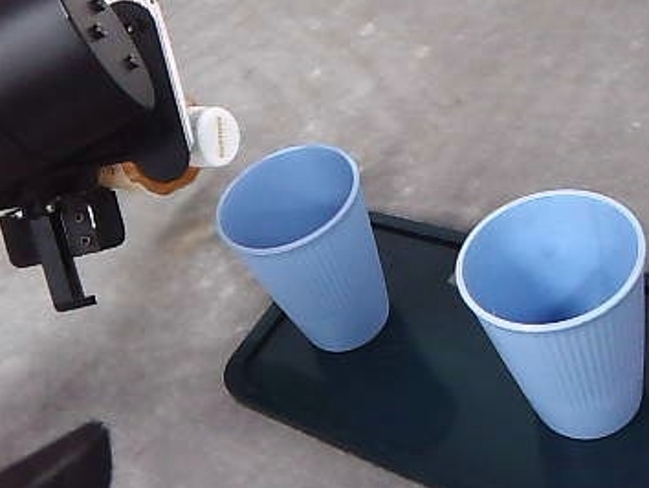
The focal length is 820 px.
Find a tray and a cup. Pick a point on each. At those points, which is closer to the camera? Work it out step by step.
Tray: at (426, 404), depth ≈ 45.6 cm
Cup: at (552, 266), depth ≈ 41.3 cm
Comparison: 41.3 < 45.6
Closer: cup
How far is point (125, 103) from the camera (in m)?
0.307
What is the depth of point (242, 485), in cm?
45.9
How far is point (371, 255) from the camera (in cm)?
47.1
